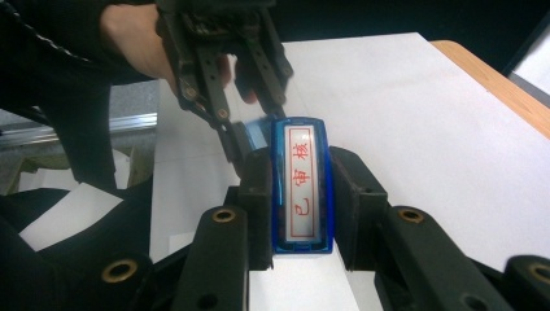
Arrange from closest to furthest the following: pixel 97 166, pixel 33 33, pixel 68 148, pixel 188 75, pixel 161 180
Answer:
1. pixel 188 75
2. pixel 33 33
3. pixel 161 180
4. pixel 68 148
5. pixel 97 166

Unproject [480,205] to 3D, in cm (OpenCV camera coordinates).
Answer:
(21.9, 5.2, 29.6)

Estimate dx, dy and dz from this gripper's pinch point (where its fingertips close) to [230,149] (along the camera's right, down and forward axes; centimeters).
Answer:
(-3.6, -1.2, 6.3)

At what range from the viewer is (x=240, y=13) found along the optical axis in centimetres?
17.9

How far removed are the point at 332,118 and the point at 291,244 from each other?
31.1 centimetres

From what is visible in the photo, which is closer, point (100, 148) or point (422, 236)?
point (422, 236)

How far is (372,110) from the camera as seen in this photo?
1.285 ft

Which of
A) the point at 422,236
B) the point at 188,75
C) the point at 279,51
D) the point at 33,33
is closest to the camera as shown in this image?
the point at 422,236

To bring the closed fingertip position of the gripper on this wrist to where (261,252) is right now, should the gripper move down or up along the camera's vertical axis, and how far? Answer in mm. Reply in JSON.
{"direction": "down", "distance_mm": 19}

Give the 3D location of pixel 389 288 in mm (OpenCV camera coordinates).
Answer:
(29, 33, 71)

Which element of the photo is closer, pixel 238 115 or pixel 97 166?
pixel 238 115

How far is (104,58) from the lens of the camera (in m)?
0.242

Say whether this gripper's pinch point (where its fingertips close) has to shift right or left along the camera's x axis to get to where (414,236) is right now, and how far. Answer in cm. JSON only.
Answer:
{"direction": "right", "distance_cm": 2.3}

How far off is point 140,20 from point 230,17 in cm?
7.8

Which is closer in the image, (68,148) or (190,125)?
(190,125)

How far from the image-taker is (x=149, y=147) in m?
1.211

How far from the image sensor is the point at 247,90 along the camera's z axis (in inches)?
8.47

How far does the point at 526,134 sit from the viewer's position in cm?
37.5

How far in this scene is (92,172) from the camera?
0.474m

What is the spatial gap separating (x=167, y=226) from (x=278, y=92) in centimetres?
16.7

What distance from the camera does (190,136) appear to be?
345 mm

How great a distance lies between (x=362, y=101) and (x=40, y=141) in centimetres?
141.3

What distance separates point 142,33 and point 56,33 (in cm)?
8.4

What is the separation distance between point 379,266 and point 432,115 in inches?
14.89

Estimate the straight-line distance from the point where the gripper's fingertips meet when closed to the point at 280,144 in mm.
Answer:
23

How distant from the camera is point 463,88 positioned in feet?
1.433

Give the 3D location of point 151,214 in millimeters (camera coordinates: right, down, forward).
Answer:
(-128, 61, 293)
